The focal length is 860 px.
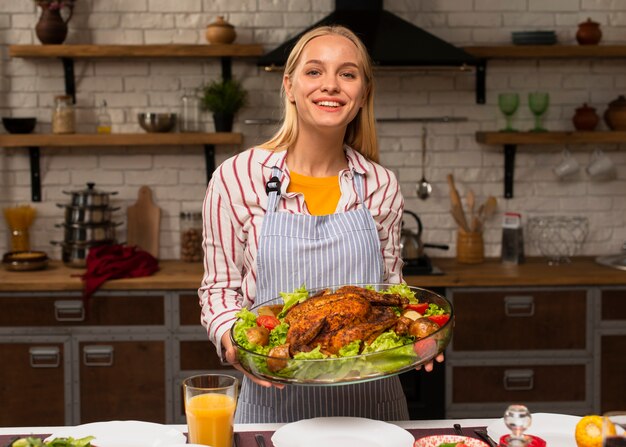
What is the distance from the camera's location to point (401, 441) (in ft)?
5.70

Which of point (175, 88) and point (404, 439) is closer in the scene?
point (404, 439)

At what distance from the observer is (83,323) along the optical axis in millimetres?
3928

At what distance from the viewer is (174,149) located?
4.57m

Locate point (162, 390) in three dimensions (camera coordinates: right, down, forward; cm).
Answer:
(-69, 76, 395)

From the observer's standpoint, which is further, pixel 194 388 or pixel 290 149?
pixel 290 149

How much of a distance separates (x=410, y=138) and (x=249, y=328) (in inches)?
113

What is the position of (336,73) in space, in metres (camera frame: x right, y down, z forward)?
(0.06, -0.38, 2.17)

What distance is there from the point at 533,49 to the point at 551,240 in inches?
39.0

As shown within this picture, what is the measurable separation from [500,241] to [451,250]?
0.88ft

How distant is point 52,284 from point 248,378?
6.28 feet

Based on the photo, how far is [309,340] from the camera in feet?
5.73

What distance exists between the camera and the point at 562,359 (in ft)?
13.1

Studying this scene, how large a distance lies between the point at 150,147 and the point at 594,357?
2.45 meters

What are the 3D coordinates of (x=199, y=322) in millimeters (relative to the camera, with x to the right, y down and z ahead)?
(-514, 448, 3904)

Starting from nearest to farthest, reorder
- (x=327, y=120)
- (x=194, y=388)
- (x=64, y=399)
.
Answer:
(x=194, y=388)
(x=327, y=120)
(x=64, y=399)

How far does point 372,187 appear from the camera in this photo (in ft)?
7.68

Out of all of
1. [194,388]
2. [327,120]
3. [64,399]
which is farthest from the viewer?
[64,399]

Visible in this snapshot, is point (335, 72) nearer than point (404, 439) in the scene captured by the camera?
No

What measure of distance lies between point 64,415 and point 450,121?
7.82ft

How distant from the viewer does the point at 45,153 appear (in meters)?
4.54

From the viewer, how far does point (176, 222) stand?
15.0 feet

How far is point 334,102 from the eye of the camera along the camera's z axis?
215cm
